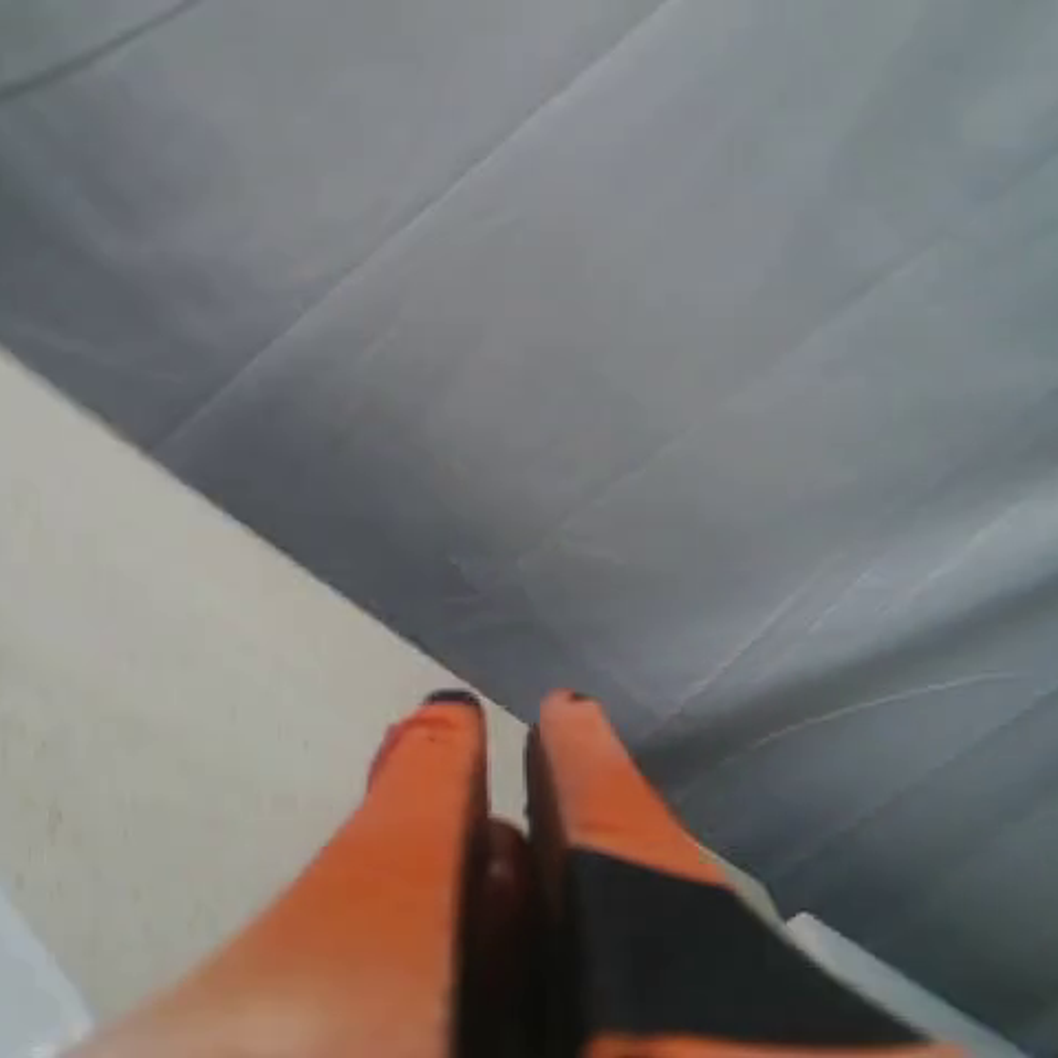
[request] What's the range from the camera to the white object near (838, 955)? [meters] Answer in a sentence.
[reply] The white object near (838, 955) sits about 0.89 meters away.
